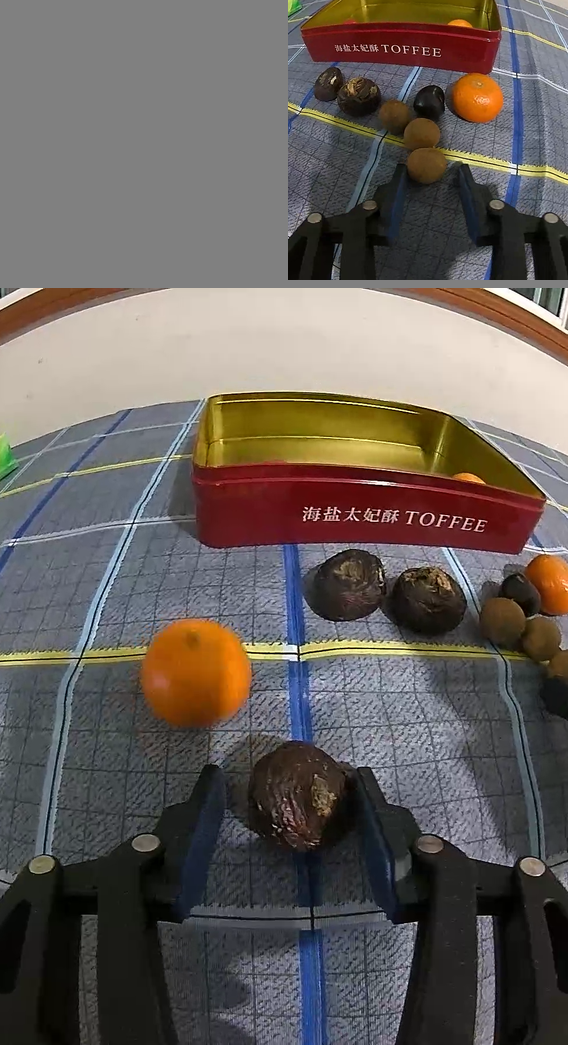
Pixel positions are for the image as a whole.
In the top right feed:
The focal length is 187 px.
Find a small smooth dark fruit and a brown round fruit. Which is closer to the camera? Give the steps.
Small smooth dark fruit: at (429, 101), depth ≈ 14.0 cm
Brown round fruit: at (426, 165), depth ≈ 11.2 cm
Comparison: 11.2 < 14.0
Closer: brown round fruit
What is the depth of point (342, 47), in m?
0.178
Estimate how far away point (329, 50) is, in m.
0.183
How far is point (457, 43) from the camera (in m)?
0.160
